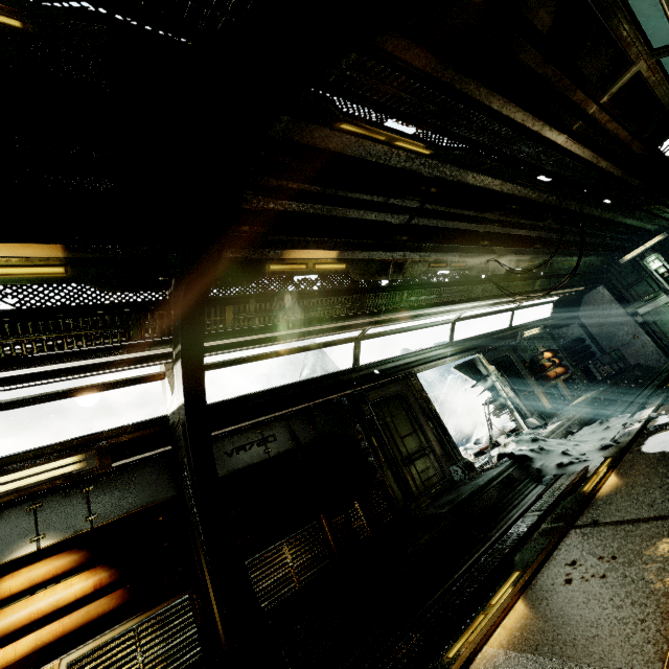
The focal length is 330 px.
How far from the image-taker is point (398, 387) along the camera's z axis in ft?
27.0

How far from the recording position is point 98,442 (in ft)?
14.9

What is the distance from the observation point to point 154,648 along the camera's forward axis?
405 cm

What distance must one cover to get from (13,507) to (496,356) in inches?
459

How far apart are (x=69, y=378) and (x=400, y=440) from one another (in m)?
6.08

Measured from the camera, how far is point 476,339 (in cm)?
1038

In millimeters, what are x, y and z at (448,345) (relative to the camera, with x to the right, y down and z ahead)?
(3245, 311, 9484)

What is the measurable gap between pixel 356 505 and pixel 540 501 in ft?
10.3

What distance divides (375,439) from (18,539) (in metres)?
5.61

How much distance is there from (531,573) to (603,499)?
186 cm

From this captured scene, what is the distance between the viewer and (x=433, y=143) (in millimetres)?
3809

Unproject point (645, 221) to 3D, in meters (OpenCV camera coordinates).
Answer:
(10.15, -3.70, 10.92)

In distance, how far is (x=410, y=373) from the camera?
857cm

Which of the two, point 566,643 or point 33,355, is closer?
point 566,643

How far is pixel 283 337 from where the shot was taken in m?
5.49

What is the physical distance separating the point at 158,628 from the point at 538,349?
13.5 meters

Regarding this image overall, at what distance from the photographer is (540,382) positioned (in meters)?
11.7

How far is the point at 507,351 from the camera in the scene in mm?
11445

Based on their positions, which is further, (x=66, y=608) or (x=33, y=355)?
(x=66, y=608)

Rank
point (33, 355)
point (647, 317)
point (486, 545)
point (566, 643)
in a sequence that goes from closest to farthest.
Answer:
point (566, 643)
point (33, 355)
point (486, 545)
point (647, 317)

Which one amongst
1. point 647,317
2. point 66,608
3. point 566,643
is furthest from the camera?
point 647,317

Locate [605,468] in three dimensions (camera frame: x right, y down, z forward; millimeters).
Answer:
(4549, 2253, 5609)

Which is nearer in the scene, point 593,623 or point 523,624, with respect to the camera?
point 593,623
